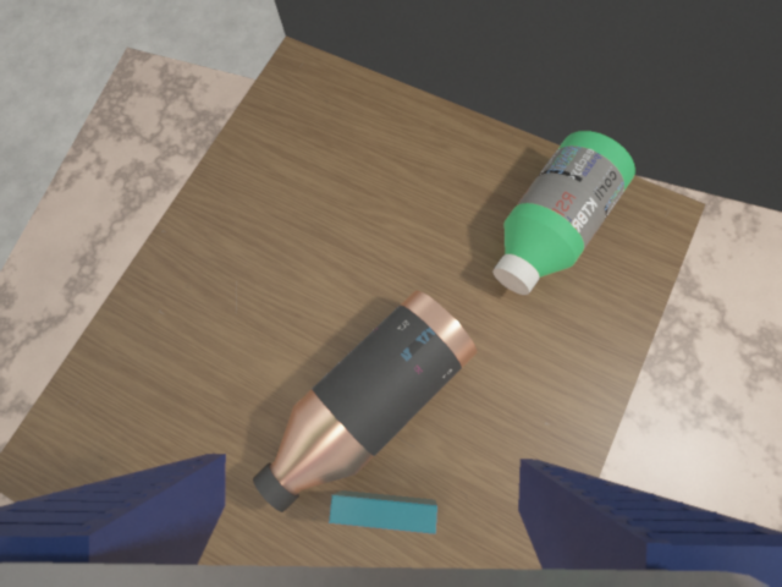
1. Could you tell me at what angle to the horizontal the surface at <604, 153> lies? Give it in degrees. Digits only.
5
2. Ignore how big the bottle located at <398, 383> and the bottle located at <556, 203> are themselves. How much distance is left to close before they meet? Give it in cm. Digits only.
5
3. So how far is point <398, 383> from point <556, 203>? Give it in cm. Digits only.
16
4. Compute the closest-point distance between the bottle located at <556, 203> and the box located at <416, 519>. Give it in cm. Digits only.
16
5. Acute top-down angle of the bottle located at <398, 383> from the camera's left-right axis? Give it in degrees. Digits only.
44
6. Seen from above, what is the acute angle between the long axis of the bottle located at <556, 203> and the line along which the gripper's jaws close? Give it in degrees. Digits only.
54
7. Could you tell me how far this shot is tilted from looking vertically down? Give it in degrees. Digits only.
17
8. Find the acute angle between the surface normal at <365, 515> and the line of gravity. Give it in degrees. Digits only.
0
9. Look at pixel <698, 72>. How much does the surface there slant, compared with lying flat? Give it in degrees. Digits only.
90
